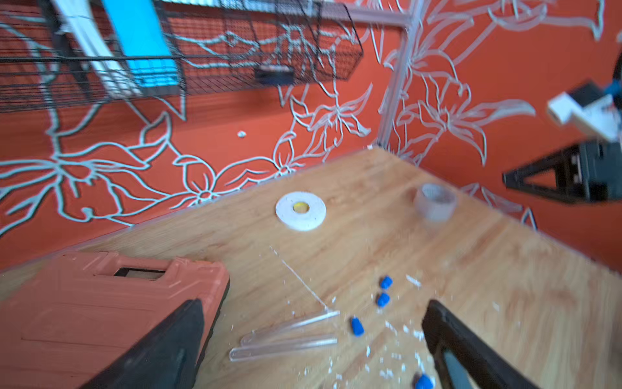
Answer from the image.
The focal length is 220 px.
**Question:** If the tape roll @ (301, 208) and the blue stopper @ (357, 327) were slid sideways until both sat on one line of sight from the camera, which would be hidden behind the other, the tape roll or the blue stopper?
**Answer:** the tape roll

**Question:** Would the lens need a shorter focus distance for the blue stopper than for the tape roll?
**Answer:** yes

